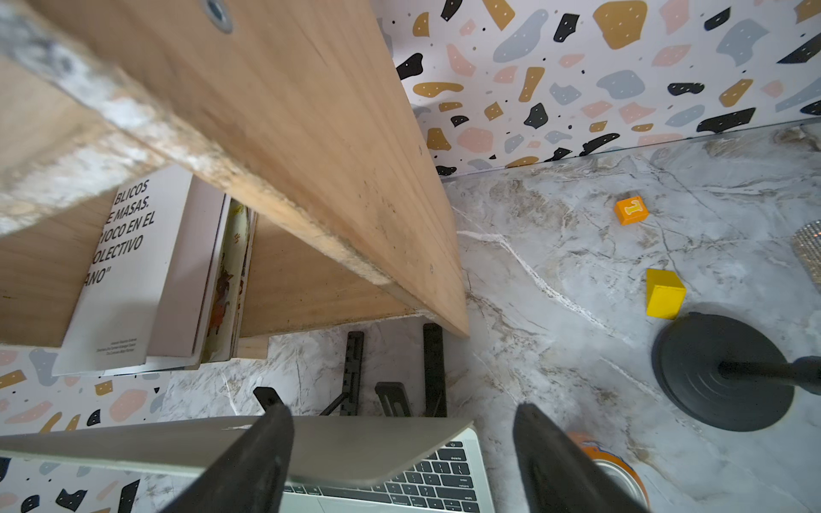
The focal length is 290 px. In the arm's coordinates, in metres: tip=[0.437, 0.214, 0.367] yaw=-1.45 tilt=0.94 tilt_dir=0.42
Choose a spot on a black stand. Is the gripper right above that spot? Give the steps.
Black stand: pixel (355, 368)
Where the gripper would land: (501, 399)
Gap right in the image: about -0.219 m
Gap up in the image: about 0.039 m
Image right, in the arm's axes = (cos(yaw), sin(yaw)) = (cos(-1.45), sin(-1.45)) = (0.121, -0.993)
Image up, in the arm's axes = (-sin(yaw), cos(yaw)) = (0.993, 0.121)
Move = gap right * image right + gap up * image up = -0.219 * (0.121, -0.993) + 0.039 * (0.993, 0.121) = (0.012, 0.222) m
New position = tip + move = (0.437, 0.214) + (0.012, 0.222) = (0.449, 0.436) m
Length of the move = sqrt(0.012^2 + 0.222^2) = 0.222 m
Lined up (within 0.02 m)? 0.222 >= 0.02, so no
